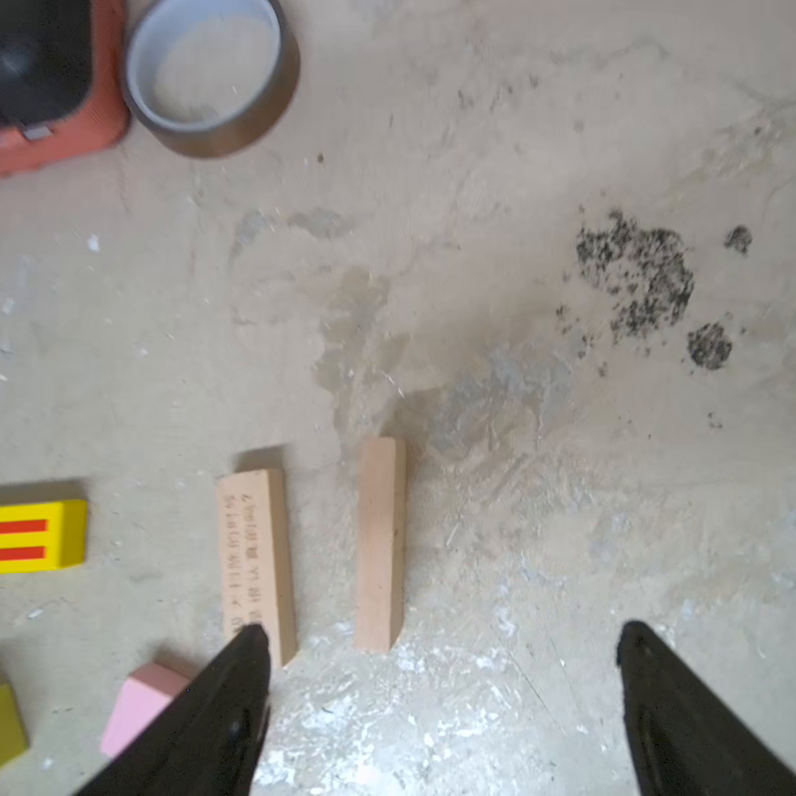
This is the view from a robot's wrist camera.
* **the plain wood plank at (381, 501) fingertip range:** 0.09 m.
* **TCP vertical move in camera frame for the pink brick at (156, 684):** Down.
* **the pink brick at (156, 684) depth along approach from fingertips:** 0.06 m.
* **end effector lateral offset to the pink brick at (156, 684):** Left by 0.12 m.
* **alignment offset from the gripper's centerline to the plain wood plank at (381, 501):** Left by 0.02 m, down by 0.03 m.
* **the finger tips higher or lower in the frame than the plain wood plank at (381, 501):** Lower.
